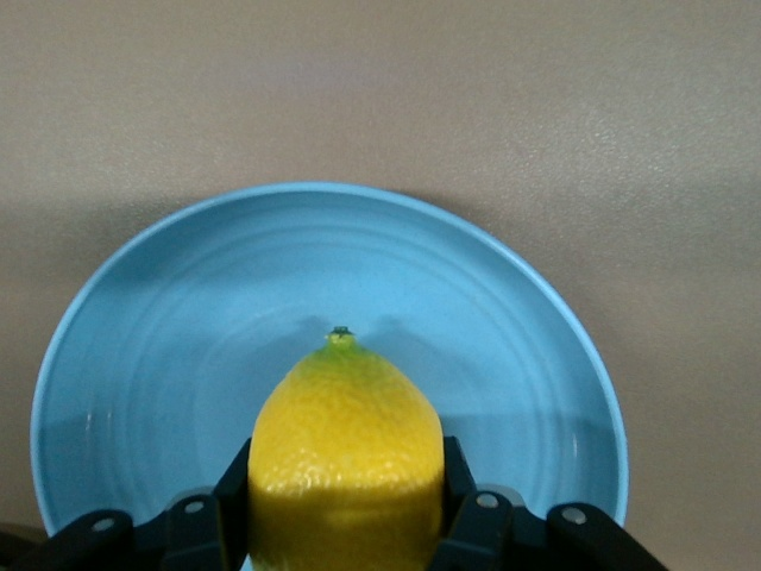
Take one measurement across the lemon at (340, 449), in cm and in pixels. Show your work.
True size ≈ 5.3 cm
Edge pixels: (250, 449), (441, 449)
Apparent size = 441 − 250 = 191 px
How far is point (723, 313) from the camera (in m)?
0.156
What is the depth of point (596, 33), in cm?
14.4
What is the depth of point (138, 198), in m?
0.164
